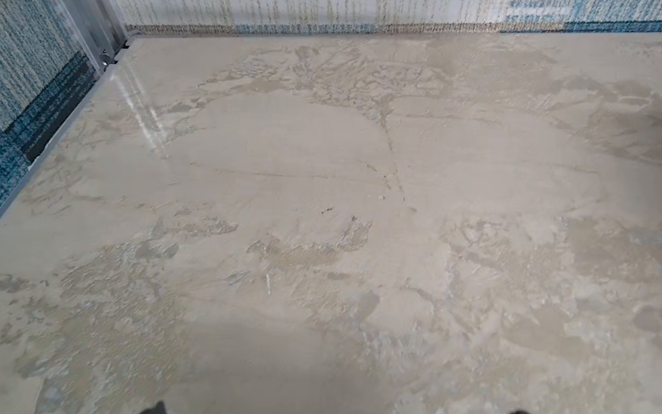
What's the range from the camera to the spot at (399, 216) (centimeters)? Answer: Approx. 21.8 centimeters.
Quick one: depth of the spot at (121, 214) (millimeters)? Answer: Approx. 229 millimeters.
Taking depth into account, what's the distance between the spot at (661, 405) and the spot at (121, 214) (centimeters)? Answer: Approx. 30.2 centimeters.
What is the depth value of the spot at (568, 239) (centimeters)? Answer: Approx. 20.1 centimeters.
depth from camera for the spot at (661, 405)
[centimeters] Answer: Approx. 14.6 centimeters.
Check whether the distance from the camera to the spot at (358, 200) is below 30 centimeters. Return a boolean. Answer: True
